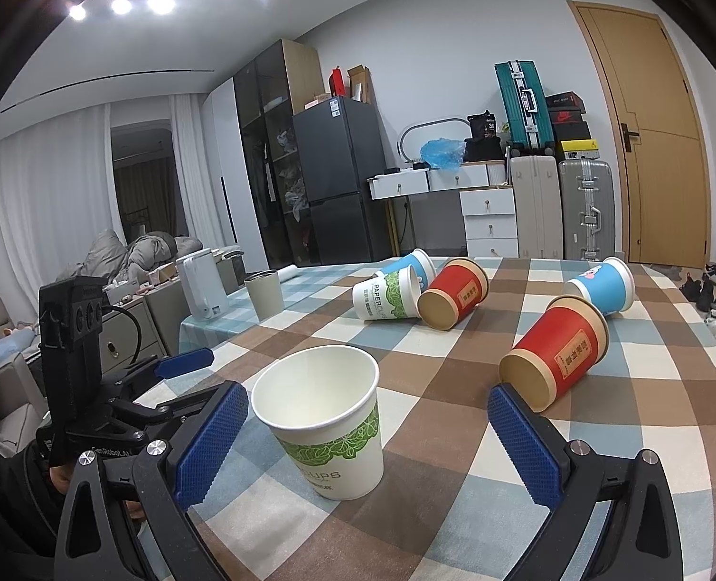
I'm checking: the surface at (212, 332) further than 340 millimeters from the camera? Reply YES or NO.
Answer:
YES
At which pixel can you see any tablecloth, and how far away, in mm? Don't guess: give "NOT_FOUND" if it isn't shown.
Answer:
(448, 523), 115 millimeters
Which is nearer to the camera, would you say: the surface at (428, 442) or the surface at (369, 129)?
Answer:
the surface at (428, 442)
